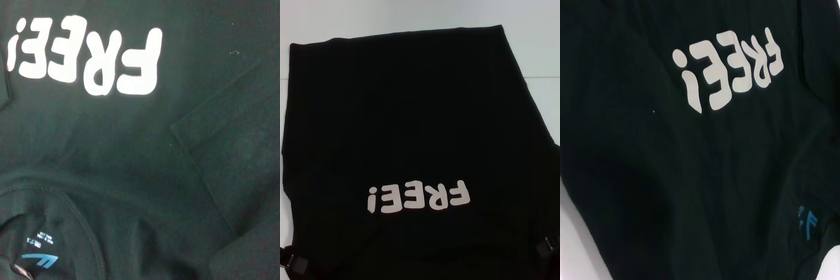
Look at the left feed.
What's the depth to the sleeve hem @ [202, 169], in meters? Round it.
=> Depth: 0.22 m.
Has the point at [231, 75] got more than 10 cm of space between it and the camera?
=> yes
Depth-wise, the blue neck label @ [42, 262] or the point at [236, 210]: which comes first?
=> It's the point at [236, 210].
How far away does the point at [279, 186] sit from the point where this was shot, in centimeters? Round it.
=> I'd estimate 19 cm.
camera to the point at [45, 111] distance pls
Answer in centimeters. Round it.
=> Roughly 31 cm.
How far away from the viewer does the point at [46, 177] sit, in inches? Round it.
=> Its depth is about 12 in.
